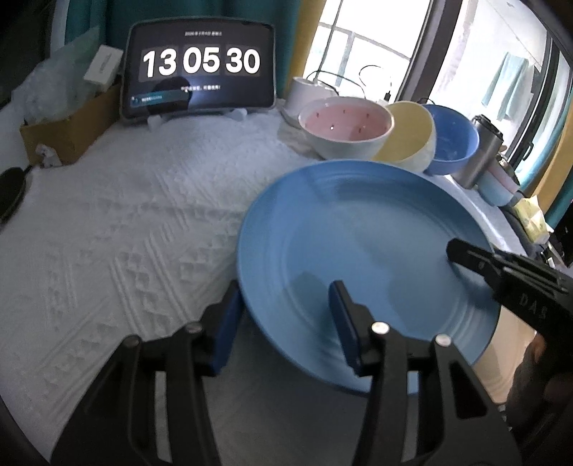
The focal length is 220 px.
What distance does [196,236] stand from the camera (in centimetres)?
15.5

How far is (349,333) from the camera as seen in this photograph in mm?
79

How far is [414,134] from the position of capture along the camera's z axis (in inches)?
9.53

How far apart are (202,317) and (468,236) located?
206mm

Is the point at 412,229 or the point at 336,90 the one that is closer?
the point at 412,229

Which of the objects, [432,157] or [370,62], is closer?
[432,157]

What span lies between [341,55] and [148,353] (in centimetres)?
214.7

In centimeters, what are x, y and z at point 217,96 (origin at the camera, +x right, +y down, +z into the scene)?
(-10.4, -20.6, 27.8)

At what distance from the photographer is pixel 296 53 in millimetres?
312

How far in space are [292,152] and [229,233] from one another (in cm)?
15.1

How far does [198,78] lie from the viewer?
0.253m

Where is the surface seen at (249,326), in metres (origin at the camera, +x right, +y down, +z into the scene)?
(-0.021, 0.057, 0.122)

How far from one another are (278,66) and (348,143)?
249mm

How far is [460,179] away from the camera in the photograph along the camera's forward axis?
0.362 m

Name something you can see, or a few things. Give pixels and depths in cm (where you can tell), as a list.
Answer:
- blue bowl [453,140]: 31.4 cm
- cardboard box [68,133]
- pink-lined bowl [346,124]: 29.2 cm
- tablet clock [201,68]: 24.7 cm
- white textured cloth [125,233]: 14.0 cm
- blue plate [358,244]: 16.1 cm

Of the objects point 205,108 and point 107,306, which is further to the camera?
point 205,108

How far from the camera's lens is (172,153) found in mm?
215

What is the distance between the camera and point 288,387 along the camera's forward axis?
102 millimetres
